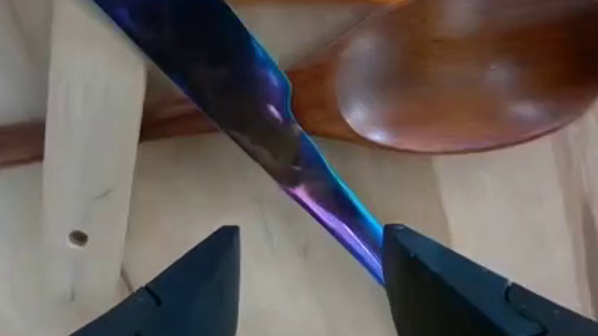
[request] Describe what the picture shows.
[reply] A gripper with two dark fingers is over a pale wooden surface holding a shiny blue and purple metal utensil, a glossy brown wooden spoon and a pale wooden handle with a hole in it.
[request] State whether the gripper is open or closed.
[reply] The gripper is open.
[request] How much jaw opening does the pale wooden handle at <86, 142> require? (in centimeters)
[reply] My estimate is 2.4 cm.
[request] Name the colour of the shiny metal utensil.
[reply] Iridescent blue and purple.
